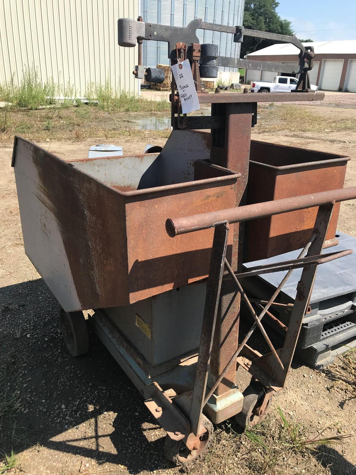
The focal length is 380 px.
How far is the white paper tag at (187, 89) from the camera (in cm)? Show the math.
Endpoints: (178, 61), (191, 112)
Actual size: about 18.5 cm
Size in pixels = sqrt((191 - 178)^2 + (112 - 61)^2) = 53 px
Distance from the camera = focal length * actual size / size in pixels = 380 * 18.5 / 53 = 132.6 cm
